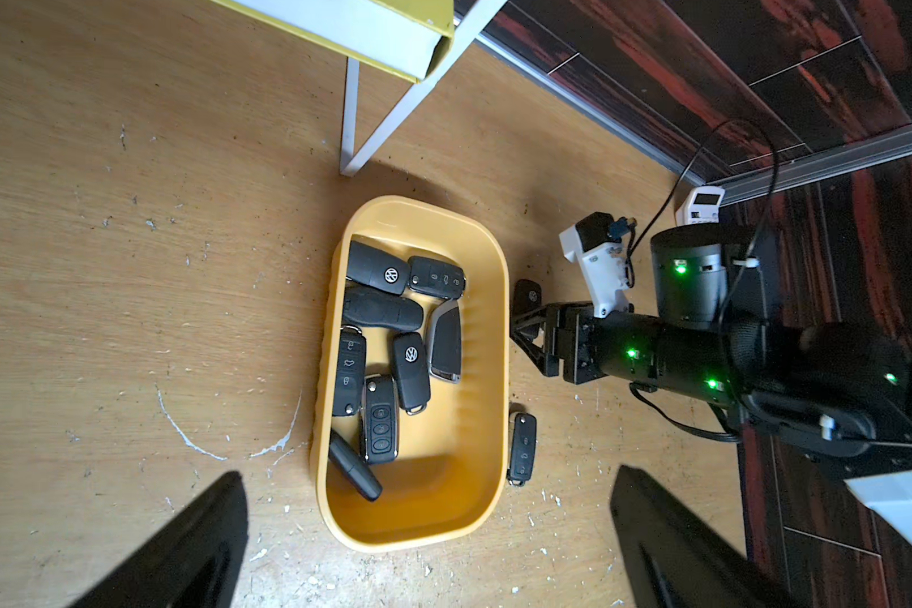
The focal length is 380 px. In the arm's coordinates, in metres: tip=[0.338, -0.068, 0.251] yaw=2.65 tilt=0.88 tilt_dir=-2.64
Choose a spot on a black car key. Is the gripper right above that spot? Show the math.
Black car key: pixel (527, 294)
Going straight down, the gripper lands at: (253, 408)
Gap right in the picture ≈ 0.292 m
Gap up in the picture ≈ 0.110 m
Picture right, in the arm's axes = (cos(yaw), sin(yaw)) = (cos(2.65), sin(2.65)) = (-0.882, 0.472)
Picture up, in the arm's axes = (-sin(yaw), cos(yaw)) = (-0.472, -0.882)
Move = gap right * picture right + gap up * picture up = 0.292 * (-0.882, 0.472) + 0.110 * (-0.472, -0.882) = (-0.309, 0.041) m
New position = tip + move = (0.338, -0.068) + (-0.309, 0.041) = (0.029, -0.027) m
Length of the move = sqrt((-0.309)^2 + 0.041^2) = 0.312 m
Lined up (within 0.02 m)? 0.312 >= 0.02, so no
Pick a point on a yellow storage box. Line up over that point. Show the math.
Yellow storage box: pixel (502, 341)
Going straight down, the gripper lands at: (253, 408)
Gap right in the picture ≈ 0.199 m
Gap up in the picture ≈ 0.051 m
Picture right, in the arm's axes = (cos(yaw), sin(yaw)) = (cos(2.65), sin(2.65)) = (-0.882, 0.472)
Picture up, in the arm's axes = (-sin(yaw), cos(yaw)) = (-0.472, -0.882)
Move = gap right * picture right + gap up * picture up = 0.199 * (-0.882, 0.472) + 0.051 * (-0.472, -0.882) = (-0.200, 0.049) m
New position = tip + move = (0.338, -0.068) + (-0.200, 0.049) = (0.138, -0.019) m
Length of the move = sqrt((-0.200)^2 + 0.049^2) = 0.206 m
Lined up before moving (within 0.02 m)? 0.206 >= 0.02, so no
